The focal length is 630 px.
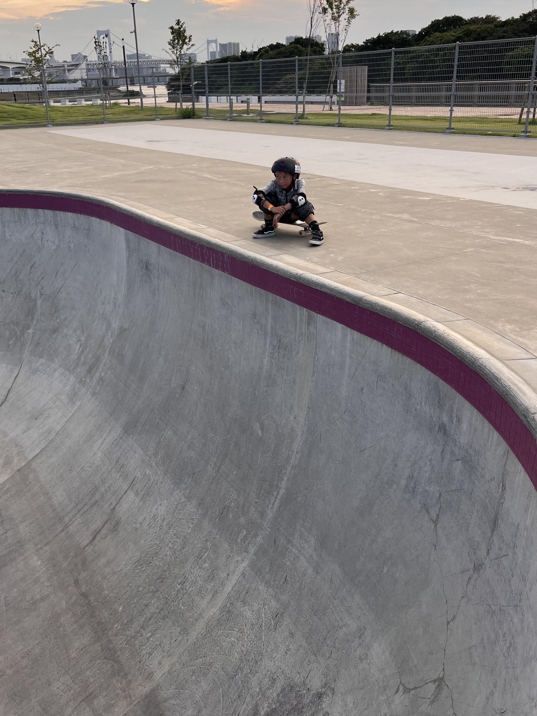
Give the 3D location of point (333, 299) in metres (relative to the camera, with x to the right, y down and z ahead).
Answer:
(0.45, -0.41, 4.37)

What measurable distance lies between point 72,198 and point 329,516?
21.7 feet

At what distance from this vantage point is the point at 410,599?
324cm

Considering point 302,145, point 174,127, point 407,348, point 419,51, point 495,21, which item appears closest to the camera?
point 407,348

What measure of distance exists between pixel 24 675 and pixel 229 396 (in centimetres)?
259

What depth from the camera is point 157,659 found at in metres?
4.35

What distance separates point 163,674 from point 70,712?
74cm

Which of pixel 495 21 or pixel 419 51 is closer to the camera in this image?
pixel 419 51

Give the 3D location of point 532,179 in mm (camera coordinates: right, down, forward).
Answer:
(4119, -2793, 9923)

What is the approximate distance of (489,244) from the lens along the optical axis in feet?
20.6

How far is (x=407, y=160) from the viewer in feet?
41.2

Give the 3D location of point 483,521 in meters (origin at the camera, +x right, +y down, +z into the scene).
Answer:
(0.98, 0.75, 2.95)

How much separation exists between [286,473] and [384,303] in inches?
54.0

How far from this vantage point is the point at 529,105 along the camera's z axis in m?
15.3

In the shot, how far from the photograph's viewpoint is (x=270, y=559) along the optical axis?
4.23 metres

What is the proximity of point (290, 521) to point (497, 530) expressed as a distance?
5.47 ft

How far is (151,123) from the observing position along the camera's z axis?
83.9 ft

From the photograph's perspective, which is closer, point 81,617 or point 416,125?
point 81,617

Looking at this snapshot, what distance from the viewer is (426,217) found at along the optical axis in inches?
298

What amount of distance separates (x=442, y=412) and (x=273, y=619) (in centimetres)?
171

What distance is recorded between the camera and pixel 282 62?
22893 mm

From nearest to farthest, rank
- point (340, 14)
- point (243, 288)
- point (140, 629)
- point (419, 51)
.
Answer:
1. point (140, 629)
2. point (243, 288)
3. point (419, 51)
4. point (340, 14)

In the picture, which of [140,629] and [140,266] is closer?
[140,629]
